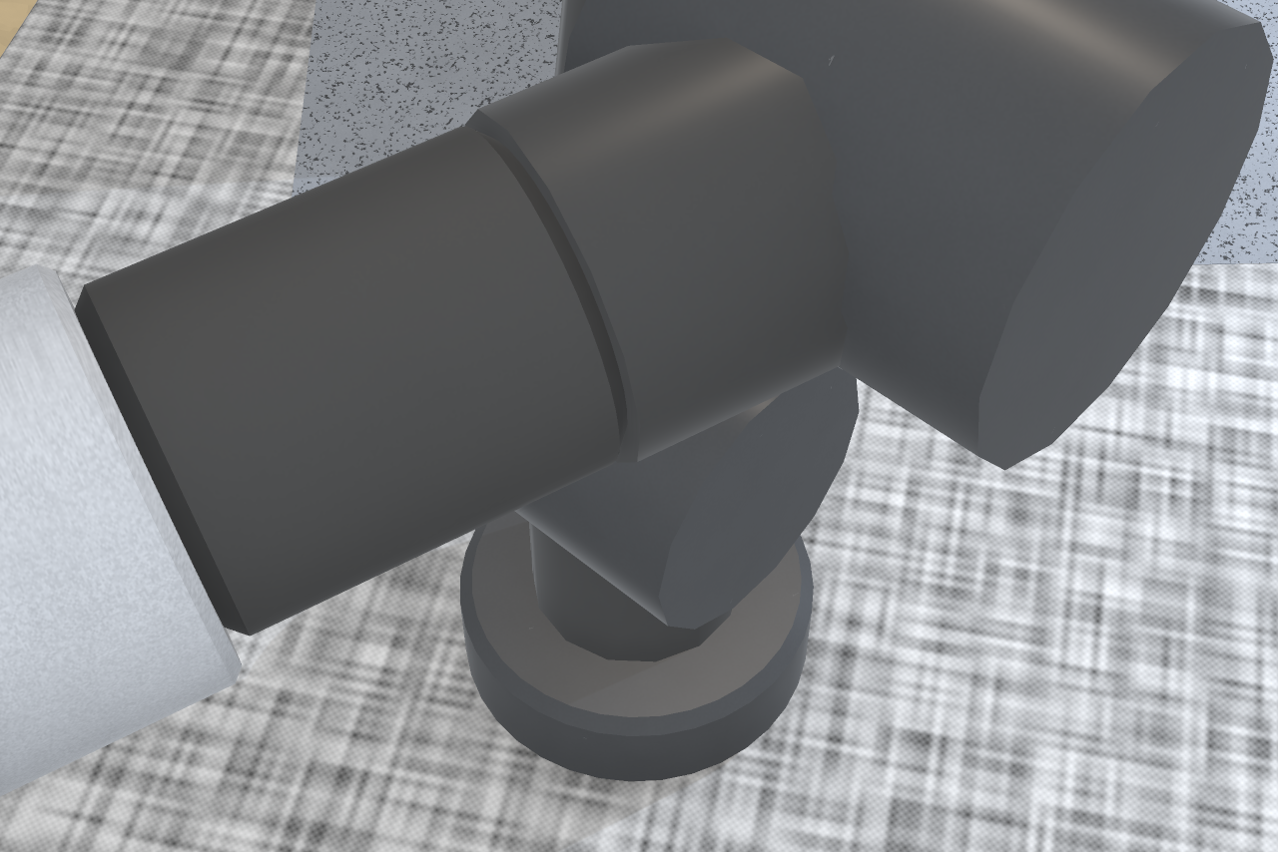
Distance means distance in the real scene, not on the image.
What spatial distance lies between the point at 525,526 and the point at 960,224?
33.1 centimetres

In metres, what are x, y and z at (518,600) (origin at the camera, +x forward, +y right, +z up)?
(0.582, -0.037, -0.053)

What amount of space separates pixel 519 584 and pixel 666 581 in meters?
0.108

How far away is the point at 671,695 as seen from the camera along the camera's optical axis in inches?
22.09

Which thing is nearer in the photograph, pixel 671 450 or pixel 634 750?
pixel 671 450

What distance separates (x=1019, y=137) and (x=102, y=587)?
5.79 inches

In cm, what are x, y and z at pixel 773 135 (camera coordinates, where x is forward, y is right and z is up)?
(29.5, 2.1, 4.5)

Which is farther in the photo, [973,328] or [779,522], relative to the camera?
[779,522]

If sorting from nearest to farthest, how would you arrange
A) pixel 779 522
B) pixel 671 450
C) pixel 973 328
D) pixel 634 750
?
pixel 973 328 < pixel 671 450 < pixel 779 522 < pixel 634 750

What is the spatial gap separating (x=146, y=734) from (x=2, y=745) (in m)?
0.329

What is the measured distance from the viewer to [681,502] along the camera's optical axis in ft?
1.558

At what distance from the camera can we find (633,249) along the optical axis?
11.33 inches

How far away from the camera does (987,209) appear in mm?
283

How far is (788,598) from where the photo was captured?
1.913 feet

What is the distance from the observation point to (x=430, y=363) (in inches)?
11.10

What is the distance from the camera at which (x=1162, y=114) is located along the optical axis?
11.36 inches

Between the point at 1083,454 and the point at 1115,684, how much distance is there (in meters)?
0.093

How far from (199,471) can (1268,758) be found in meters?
0.417

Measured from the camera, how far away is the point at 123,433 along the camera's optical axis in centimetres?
26.7

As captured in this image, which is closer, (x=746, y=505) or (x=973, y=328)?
(x=973, y=328)

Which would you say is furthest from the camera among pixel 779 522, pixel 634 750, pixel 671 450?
pixel 634 750

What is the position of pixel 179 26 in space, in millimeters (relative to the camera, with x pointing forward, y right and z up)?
(808, -195, 169)

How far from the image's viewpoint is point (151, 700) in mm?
283
